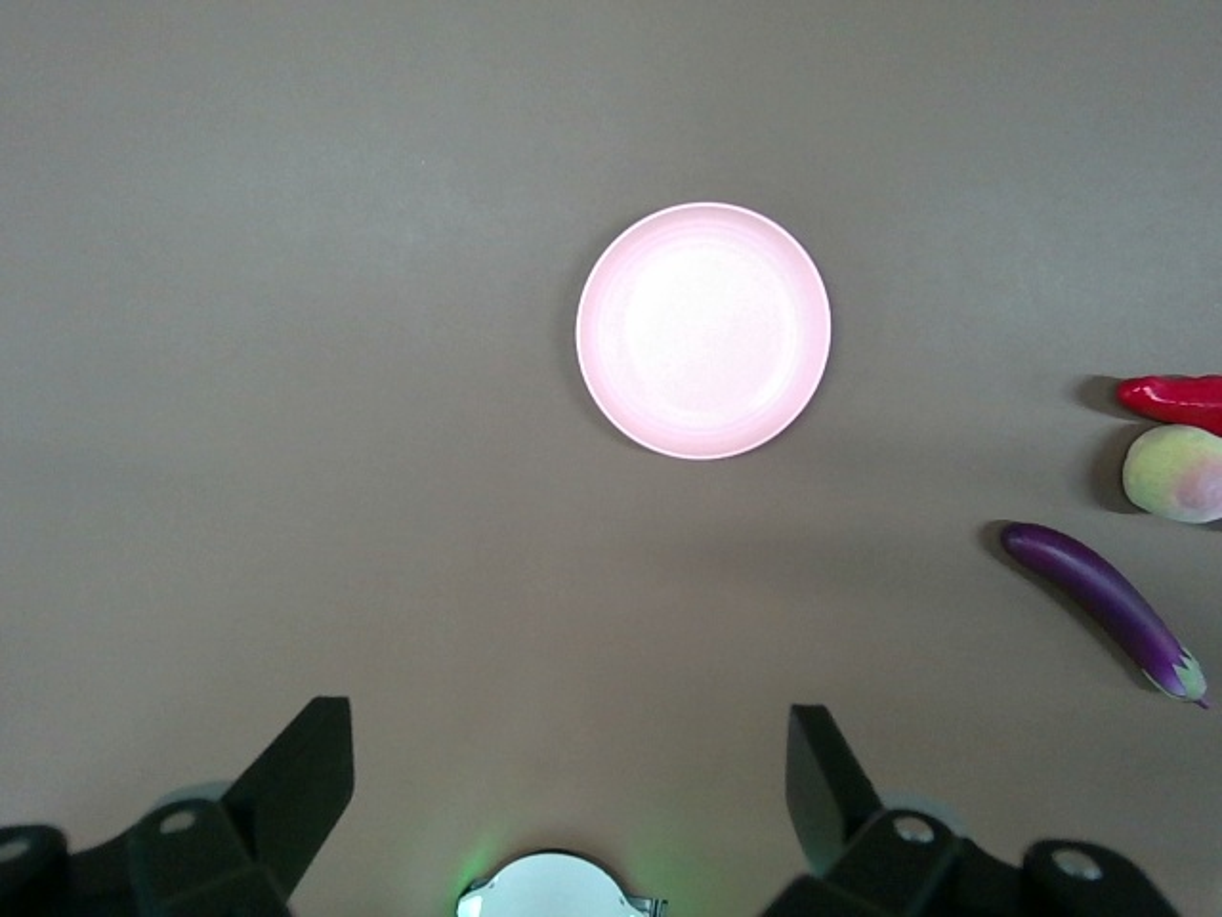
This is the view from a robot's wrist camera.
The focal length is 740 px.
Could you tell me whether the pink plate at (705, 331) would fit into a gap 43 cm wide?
yes
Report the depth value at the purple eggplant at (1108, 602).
59.1 cm
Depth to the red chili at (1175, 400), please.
56.4 cm
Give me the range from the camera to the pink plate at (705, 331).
59.4 cm
